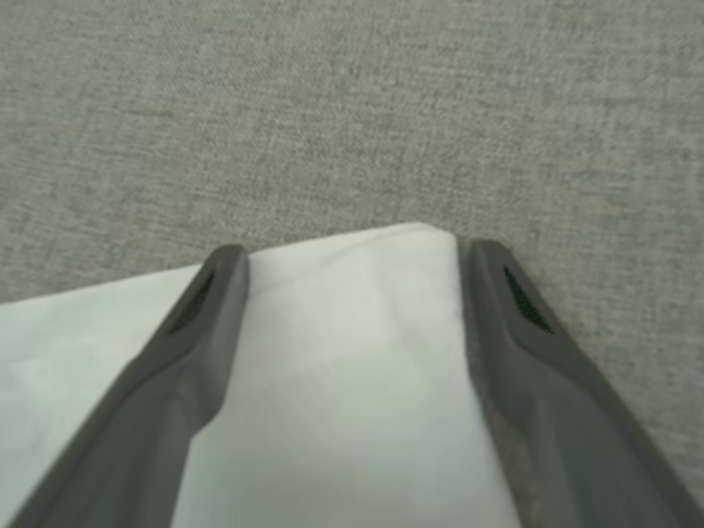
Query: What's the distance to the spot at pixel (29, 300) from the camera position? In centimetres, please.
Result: 11.1cm
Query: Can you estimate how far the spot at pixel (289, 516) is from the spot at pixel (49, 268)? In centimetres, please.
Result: 6.8cm
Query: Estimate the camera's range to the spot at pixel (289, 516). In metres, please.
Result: 0.093m
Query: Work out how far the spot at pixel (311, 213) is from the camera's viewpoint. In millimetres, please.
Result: 103mm
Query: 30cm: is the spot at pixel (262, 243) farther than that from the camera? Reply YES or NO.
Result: NO
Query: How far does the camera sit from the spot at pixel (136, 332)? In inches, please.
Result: 4.1in
